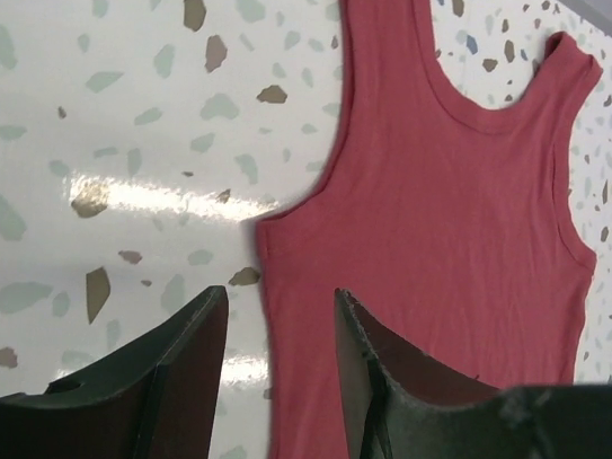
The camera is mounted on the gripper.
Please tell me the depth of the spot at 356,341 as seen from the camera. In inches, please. 3.8 inches.
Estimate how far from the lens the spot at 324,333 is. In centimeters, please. 28.2 centimeters.
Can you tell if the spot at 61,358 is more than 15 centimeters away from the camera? Yes.
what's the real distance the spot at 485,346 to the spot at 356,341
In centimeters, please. 31.6 centimeters.
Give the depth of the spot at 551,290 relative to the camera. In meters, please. 0.420 meters.
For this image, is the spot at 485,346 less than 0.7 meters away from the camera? Yes.
